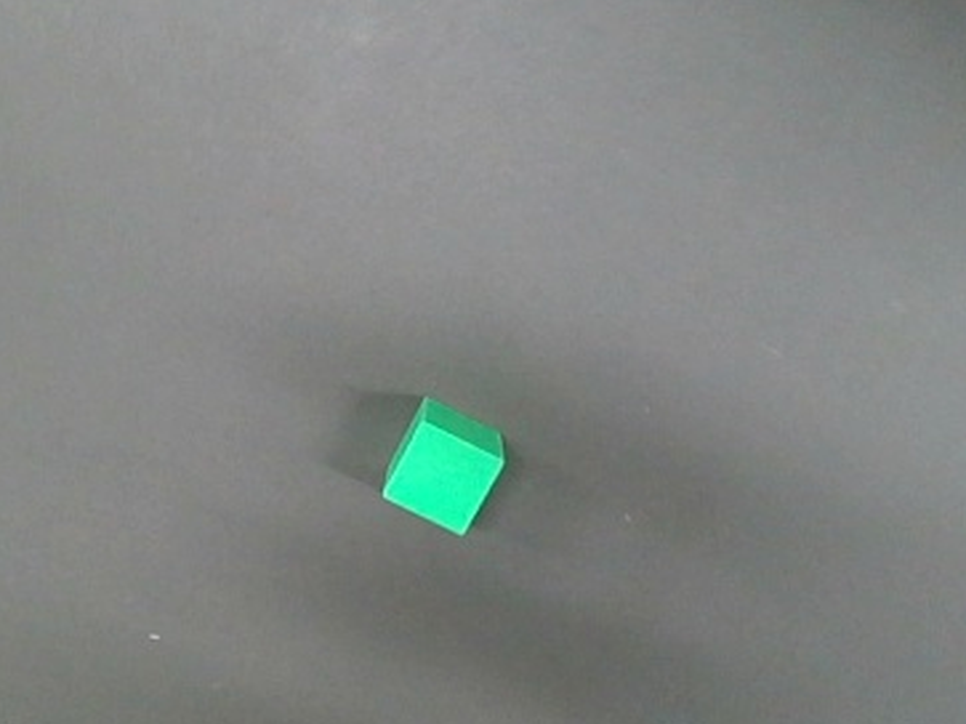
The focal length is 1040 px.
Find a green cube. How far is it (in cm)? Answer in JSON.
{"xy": [448, 464], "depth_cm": 39.5}
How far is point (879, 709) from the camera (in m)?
0.452
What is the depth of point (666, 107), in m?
0.387
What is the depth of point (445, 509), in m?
0.398
